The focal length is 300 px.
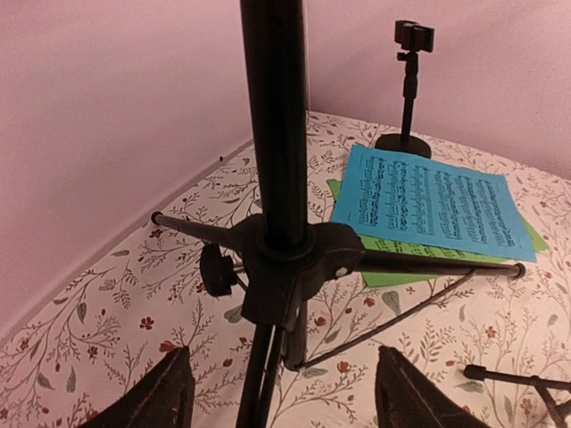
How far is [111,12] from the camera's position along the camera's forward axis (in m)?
0.296

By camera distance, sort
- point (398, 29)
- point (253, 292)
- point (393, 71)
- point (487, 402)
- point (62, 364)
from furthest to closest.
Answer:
1. point (393, 71)
2. point (398, 29)
3. point (62, 364)
4. point (487, 402)
5. point (253, 292)

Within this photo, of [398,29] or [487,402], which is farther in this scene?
[398,29]

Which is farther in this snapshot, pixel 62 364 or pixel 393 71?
pixel 393 71

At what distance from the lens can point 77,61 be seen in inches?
11.21

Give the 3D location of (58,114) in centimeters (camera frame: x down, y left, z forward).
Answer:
(-11.7, 27.4, 28.9)

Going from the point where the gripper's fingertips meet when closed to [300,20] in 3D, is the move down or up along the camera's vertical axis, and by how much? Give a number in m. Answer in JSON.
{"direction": "up", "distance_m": 0.109}

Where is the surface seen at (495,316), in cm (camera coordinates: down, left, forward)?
(11.4, -22.9, 25.9)

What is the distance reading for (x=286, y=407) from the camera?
0.710 feet

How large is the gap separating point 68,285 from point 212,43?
1.462 feet

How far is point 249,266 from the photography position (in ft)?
0.438

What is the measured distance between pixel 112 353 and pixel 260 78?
0.989ft

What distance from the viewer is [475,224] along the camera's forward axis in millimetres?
371

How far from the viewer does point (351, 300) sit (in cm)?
29.9

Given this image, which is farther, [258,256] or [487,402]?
[487,402]

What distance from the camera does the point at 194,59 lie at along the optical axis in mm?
445

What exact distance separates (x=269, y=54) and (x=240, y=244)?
0.303 feet

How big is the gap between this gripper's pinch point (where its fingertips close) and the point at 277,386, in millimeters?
172

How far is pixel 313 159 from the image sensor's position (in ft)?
1.742

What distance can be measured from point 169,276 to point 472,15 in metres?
0.704

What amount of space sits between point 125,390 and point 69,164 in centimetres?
27.8

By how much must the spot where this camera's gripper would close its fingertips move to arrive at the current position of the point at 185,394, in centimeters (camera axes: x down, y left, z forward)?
(1.0, 3.3, -0.8)

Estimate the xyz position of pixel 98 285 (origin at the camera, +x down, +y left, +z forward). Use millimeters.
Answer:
(95, 231, 326)

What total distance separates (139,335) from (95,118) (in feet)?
0.910

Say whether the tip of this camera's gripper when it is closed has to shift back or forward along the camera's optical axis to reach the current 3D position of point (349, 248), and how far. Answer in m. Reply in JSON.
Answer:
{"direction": "forward", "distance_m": 0.047}

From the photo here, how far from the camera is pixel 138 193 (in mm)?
437

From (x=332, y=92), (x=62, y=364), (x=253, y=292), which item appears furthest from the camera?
(x=332, y=92)
